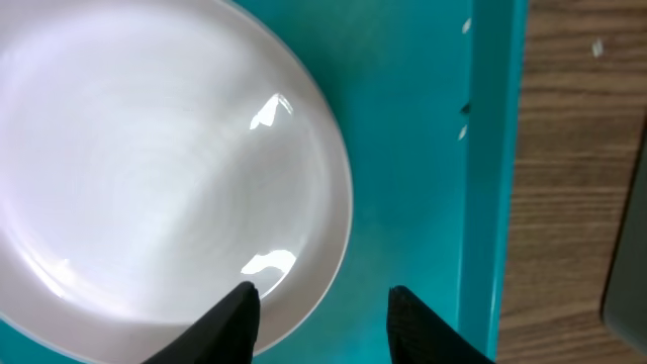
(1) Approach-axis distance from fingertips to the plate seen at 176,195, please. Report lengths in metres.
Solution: 0.070 metres
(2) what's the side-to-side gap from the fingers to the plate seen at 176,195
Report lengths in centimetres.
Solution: 7.2 centimetres to the left
